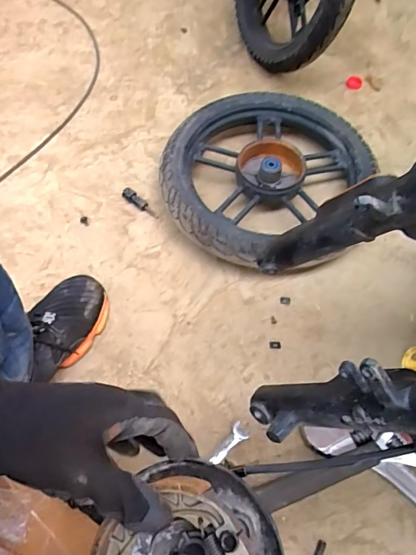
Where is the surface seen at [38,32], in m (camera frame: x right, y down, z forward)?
(-0.412, -0.594, 1.055)

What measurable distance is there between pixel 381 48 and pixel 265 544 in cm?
113.5

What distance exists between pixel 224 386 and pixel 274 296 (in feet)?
0.560

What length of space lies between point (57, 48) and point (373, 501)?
43.62 inches

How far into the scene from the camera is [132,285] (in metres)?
0.719

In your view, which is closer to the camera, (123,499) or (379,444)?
(123,499)

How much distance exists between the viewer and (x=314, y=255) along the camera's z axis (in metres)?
0.383

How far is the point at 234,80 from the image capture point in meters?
0.979

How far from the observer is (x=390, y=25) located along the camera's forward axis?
3.630ft

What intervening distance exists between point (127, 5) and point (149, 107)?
0.439 m

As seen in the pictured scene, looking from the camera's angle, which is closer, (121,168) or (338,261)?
(338,261)

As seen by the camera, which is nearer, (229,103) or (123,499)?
(123,499)

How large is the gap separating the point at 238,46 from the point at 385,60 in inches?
13.73

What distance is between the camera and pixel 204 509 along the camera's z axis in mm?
274

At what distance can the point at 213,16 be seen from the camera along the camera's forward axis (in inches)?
43.10

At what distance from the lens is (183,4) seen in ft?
3.735

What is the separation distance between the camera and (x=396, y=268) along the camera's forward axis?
0.740 m

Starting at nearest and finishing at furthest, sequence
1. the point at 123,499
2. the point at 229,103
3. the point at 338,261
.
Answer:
the point at 123,499 < the point at 338,261 < the point at 229,103

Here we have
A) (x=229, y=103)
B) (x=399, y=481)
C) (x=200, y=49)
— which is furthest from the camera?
(x=200, y=49)

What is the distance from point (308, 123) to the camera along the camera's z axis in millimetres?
838

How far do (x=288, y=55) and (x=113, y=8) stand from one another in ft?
1.790

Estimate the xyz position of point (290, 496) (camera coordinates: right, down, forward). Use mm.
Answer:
(103, 276, 548)

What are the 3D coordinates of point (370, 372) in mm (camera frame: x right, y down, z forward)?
(96, 57, 258)
